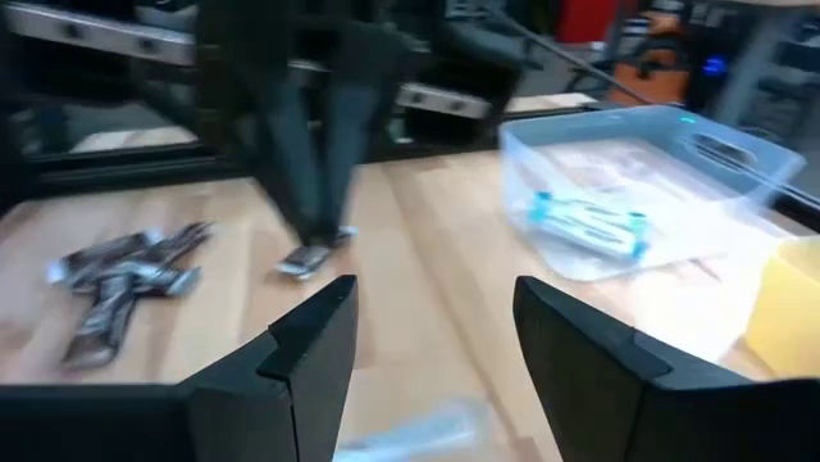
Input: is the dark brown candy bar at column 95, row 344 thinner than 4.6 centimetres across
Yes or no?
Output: Yes.
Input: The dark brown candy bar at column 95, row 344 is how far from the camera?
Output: The camera depth at the dark brown candy bar at column 95, row 344 is 25.3 centimetres.
